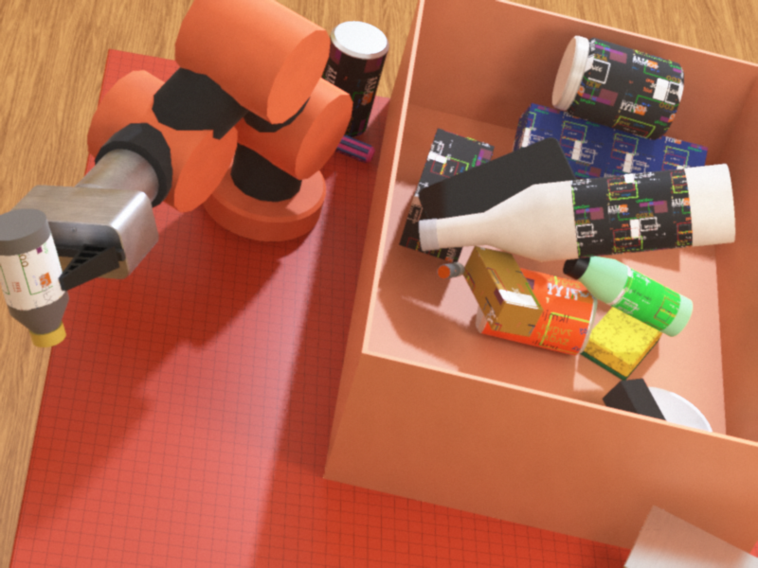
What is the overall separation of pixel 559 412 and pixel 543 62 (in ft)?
1.962

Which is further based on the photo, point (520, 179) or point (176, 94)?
point (520, 179)

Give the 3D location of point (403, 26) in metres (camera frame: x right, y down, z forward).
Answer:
(0.049, -0.519, 3.414)

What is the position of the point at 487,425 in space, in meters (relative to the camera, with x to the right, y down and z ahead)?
(0.096, 0.125, 1.497)

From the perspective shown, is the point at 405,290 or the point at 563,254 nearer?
the point at 563,254

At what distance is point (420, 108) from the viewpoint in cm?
200.6

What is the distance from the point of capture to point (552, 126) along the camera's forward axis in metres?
1.888

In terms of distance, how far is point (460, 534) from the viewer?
1556 millimetres

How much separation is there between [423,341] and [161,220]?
303mm

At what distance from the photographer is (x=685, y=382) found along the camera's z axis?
5.788ft

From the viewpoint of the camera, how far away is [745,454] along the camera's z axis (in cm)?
148.6

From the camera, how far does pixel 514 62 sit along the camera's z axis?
6.407ft

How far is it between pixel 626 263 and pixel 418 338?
0.294 metres

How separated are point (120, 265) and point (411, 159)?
52.3cm

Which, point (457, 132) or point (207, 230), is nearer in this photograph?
point (207, 230)

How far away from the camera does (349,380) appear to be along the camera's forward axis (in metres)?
1.534

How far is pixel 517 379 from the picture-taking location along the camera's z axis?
67.47 inches
